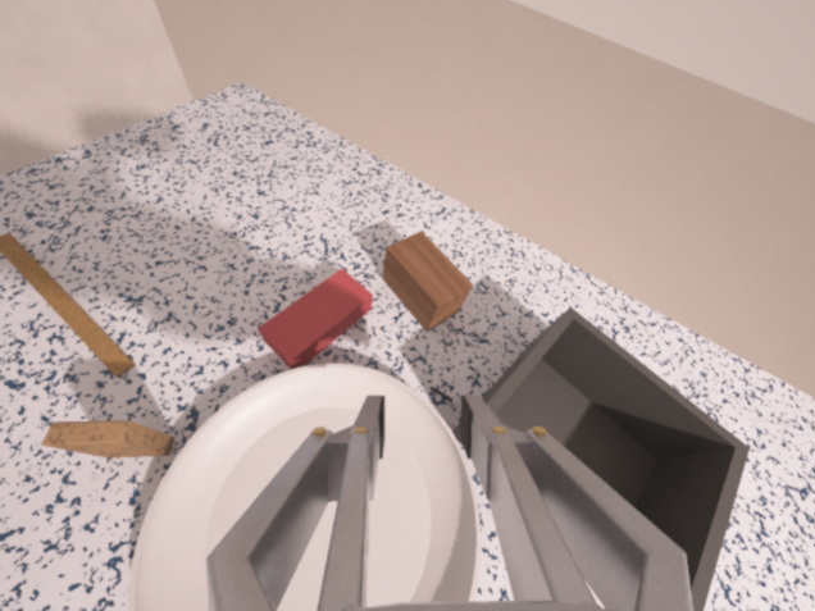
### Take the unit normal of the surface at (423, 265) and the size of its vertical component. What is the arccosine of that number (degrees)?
0°

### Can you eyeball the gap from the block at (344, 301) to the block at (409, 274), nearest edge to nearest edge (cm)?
2.8 cm

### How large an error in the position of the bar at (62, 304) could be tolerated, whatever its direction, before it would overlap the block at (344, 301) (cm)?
8.9 cm

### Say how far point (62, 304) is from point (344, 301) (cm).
21.7 cm

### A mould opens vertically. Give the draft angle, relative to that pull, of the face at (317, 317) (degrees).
90°

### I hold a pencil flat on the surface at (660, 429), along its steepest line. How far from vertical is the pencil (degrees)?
0°

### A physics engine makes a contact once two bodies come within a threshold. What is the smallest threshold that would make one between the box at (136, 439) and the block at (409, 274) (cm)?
19.5 cm

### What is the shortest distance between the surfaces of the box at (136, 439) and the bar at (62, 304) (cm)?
4.4 cm

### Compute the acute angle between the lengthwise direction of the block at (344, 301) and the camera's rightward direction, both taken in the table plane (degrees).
49°

